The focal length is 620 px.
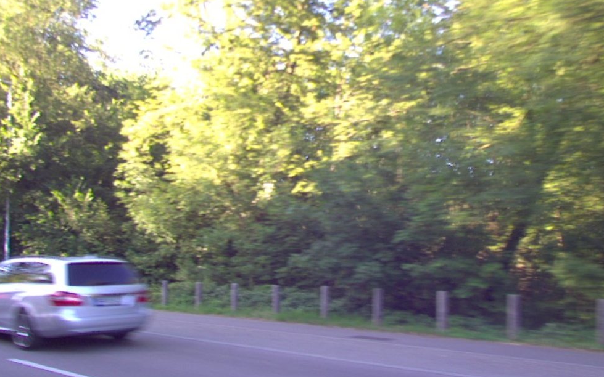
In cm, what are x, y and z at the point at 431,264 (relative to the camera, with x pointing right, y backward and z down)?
(308, -1448, 176)

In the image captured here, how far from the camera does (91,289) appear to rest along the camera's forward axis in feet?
28.2

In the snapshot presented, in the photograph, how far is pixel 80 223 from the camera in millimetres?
23963

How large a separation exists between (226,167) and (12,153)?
9.14 meters

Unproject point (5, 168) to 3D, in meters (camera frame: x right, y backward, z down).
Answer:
(-11.56, -24.47, -0.71)

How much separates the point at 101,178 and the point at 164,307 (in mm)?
25125

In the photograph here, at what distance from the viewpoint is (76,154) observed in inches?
1085

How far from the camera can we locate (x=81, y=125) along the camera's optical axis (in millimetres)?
26353

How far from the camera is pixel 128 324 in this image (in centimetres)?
831

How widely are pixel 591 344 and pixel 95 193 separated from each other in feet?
68.6

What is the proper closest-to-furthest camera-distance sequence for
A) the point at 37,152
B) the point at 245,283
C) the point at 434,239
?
1. the point at 434,239
2. the point at 245,283
3. the point at 37,152

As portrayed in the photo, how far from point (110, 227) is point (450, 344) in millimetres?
16136

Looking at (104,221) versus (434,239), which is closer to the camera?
(434,239)

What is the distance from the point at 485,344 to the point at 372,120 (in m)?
10.3

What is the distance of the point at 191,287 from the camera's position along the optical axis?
9.28 metres

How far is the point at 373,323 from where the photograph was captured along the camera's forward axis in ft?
46.5

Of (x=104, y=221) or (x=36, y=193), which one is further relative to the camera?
(x=36, y=193)

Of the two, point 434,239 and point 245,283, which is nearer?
point 434,239

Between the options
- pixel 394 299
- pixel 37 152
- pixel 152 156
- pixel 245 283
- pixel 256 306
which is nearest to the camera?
pixel 394 299

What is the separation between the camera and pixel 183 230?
21842mm

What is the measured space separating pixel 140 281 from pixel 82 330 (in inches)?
63.9

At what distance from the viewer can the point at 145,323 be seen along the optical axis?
857cm

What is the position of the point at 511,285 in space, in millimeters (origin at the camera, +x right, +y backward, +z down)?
(5070, -14646, 2288)
